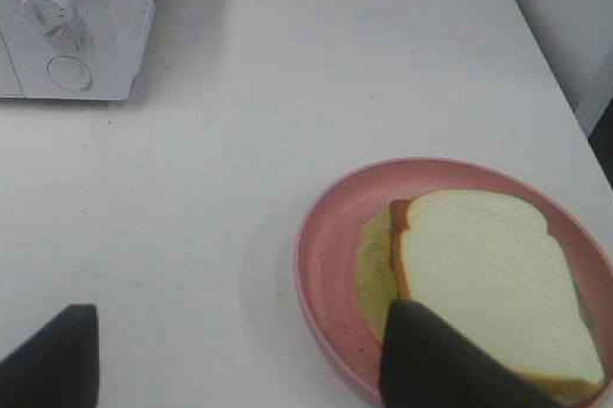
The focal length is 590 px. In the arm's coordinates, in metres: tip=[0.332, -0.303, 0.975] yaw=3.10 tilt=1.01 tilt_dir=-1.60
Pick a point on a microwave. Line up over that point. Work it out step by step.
Microwave: at (24, 14)
Going straight down, the gripper lands: below the picture
Offset right in the picture ≈ -0.157 m
Offset up in the picture ≈ 0.327 m
Picture right, in the arm's axes = (cos(yaw), sin(yaw)) = (cos(3.10), sin(3.10)) = (-0.999, 0.042)
Picture up, in the arm's axes = (-sin(yaw), cos(yaw)) = (-0.042, -0.999)
Move = offset right × picture right + offset up × picture up = -0.157 × (-0.999, 0.042) + 0.327 × (-0.042, -0.999) = (0.143, -0.333) m
New position = tip + move = (0.332, -0.303) + (0.143, -0.333) = (0.475, -0.636) m
Distance to move = √(0.143² + (-0.333)²) = 0.362 m
Already lined up (within 0.02 m)? 0.362 ≥ 0.02, so no
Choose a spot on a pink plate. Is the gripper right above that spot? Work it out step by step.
Pink plate: at (328, 241)
Going straight down, the gripper lands: below the picture
Offset right in the picture ≈ 0.069 m
Offset up in the picture ≈ 0.180 m
Picture right, in the arm's axes = (cos(yaw), sin(yaw)) = (cos(3.10), sin(3.10)) = (-0.999, 0.042)
Picture up, in the arm's axes = (-sin(yaw), cos(yaw)) = (-0.042, -0.999)
Move = offset right × picture right + offset up × picture up = 0.069 × (-0.999, 0.042) + 0.180 × (-0.042, -0.999) = (-0.076, -0.177) m
New position = tip + move = (0.332, -0.303) + (-0.076, -0.177) = (0.256, -0.480) m
Distance to move = √((-0.076)² + (-0.177)²) = 0.193 m
Lined up (within 0.02 m)? 0.193 ≥ 0.02, so no
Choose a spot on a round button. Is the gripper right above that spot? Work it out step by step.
Round button: at (68, 72)
Going straight down, the gripper lands: below the picture
Offset right in the picture ≈ -0.139 m
Offset up in the picture ≈ 0.337 m
Picture right, in the arm's axes = (cos(yaw), sin(yaw)) = (cos(3.10), sin(3.10)) = (-0.999, 0.042)
Picture up, in the arm's axes = (-sin(yaw), cos(yaw)) = (-0.042, -0.999)
Move = offset right × picture right + offset up × picture up = -0.139 × (-0.999, 0.042) + 0.337 × (-0.042, -0.999) = (0.125, -0.343) m
New position = tip + move = (0.332, -0.303) + (0.125, -0.343) = (0.457, -0.646) m
Distance to move = √(0.125² + (-0.343)²) = 0.365 m
Lined up (within 0.02 m)? 0.365 ≥ 0.02, so no
